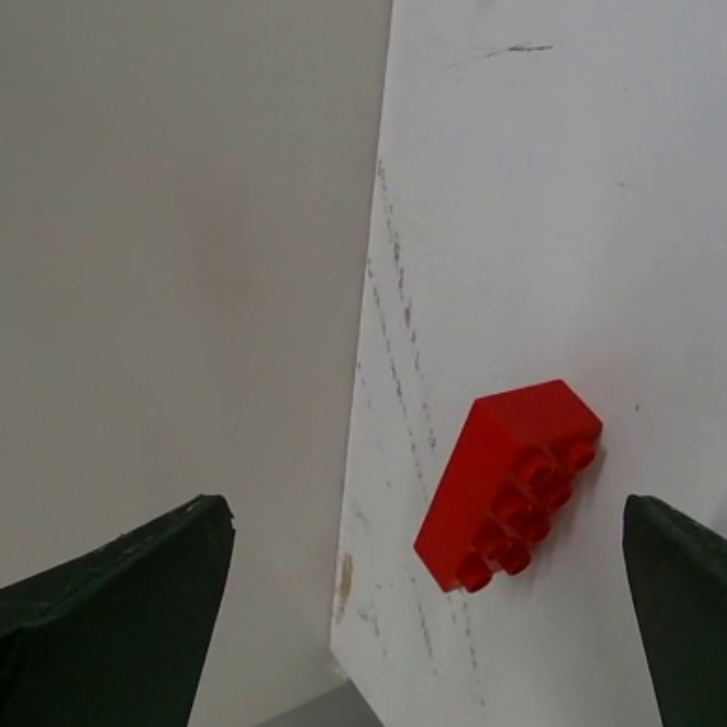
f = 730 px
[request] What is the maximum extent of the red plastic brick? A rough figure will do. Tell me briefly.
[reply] Somewhere around 3 inches.
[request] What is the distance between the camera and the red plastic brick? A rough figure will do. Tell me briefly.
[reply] Approximately 7 inches.
